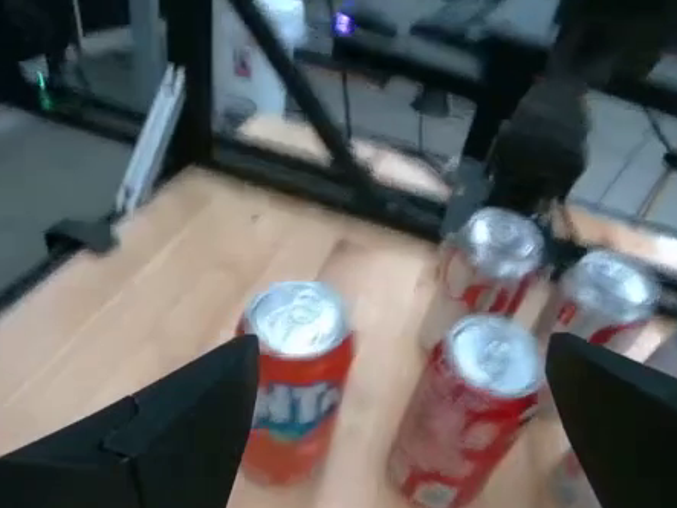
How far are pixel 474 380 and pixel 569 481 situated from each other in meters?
0.138

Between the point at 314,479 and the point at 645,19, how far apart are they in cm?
31.2

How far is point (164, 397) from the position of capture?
75 millimetres

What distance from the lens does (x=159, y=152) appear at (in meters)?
0.523

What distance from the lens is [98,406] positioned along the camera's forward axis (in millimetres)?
332

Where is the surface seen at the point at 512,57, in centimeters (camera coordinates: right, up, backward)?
(29.4, 33.1, -82.9)

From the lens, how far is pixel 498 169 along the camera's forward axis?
0.483 m

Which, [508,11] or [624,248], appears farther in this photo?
[508,11]

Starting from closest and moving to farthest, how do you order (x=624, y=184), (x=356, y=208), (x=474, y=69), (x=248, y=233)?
(x=248, y=233) → (x=356, y=208) → (x=474, y=69) → (x=624, y=184)

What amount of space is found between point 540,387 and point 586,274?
4.69 inches

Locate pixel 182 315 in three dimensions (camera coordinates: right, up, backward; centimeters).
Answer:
(-12.5, -5.0, -40.4)

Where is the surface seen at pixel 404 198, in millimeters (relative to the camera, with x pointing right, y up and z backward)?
(77, 64, -574)

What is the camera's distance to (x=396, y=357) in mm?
405

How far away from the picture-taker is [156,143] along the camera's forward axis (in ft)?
1.690

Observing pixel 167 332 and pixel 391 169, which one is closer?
pixel 167 332

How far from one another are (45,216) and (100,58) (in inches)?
55.75

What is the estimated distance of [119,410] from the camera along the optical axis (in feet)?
0.233

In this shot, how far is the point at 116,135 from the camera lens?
0.596m

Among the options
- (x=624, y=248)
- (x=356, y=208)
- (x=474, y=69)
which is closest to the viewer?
(x=356, y=208)

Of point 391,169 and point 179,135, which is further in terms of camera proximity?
point 391,169

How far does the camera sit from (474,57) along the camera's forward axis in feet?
3.007

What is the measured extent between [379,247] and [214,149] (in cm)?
23.3

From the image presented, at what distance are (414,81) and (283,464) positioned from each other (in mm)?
779
